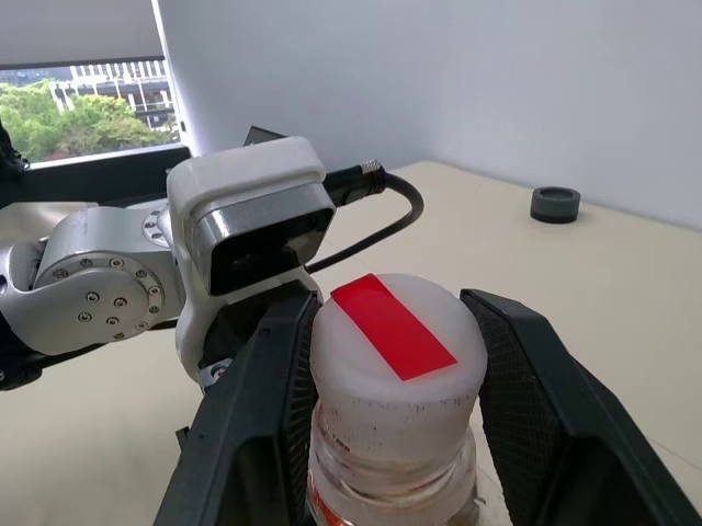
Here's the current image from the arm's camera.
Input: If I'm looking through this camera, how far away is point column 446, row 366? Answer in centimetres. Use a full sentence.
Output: The camera sees point column 446, row 366 at a depth of 7.8 centimetres.
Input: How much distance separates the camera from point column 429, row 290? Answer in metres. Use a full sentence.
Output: Along the camera's viewing axis, point column 429, row 290 is 0.094 metres out.
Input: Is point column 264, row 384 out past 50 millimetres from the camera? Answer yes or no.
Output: Yes.
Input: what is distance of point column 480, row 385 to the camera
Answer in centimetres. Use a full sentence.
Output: The distance from the camera to point column 480, row 385 is 8.2 centimetres.
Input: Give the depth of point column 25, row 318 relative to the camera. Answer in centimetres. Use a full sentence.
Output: From the lens, point column 25, row 318 is about 19.1 centimetres away.
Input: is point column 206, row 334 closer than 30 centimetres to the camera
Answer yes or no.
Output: Yes.
